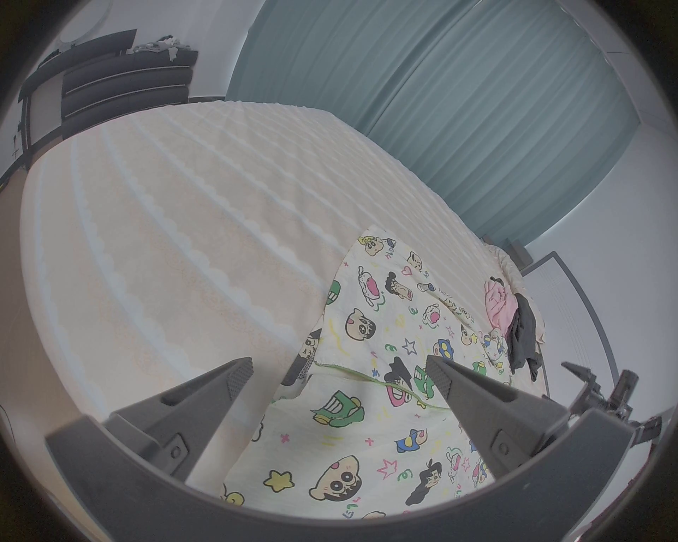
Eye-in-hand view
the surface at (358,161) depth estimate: 59.0 centimetres
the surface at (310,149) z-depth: 44.4 centimetres
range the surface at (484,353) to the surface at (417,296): 22.2 centimetres
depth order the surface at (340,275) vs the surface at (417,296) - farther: The surface at (417,296)
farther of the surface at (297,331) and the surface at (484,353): The surface at (484,353)
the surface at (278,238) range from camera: 22.7 centimetres
